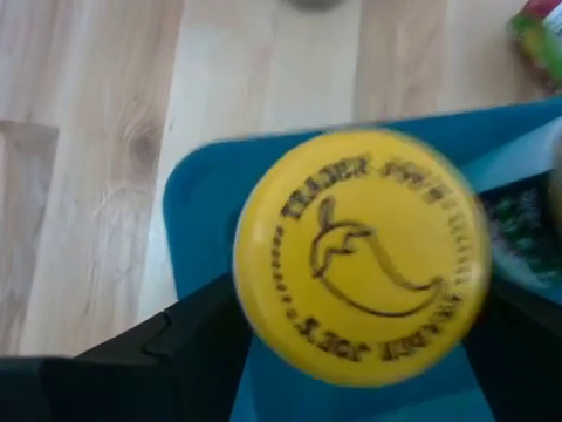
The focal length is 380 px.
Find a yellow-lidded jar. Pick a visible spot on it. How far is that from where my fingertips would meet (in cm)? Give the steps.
Where the fingertips would meet: pixel (359, 280), depth: about 11.0 cm
Yellow-lidded jar: pixel (362, 252), depth: about 7.0 cm
Forward = object depth - fingertip depth = 7.0 - 11.0 = -4.0 cm
Right of the fingertips: about -0.3 cm
Down from the fingertips: about -1.2 cm
Total distance = sqrt(forward^2 + right^2 + down^2) = sqrt((-4.0)^2 + (-0.3)^2 + (-1.2)^2) = 4.2 cm
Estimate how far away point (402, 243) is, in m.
0.071
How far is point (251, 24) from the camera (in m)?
0.187
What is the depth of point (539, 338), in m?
0.069
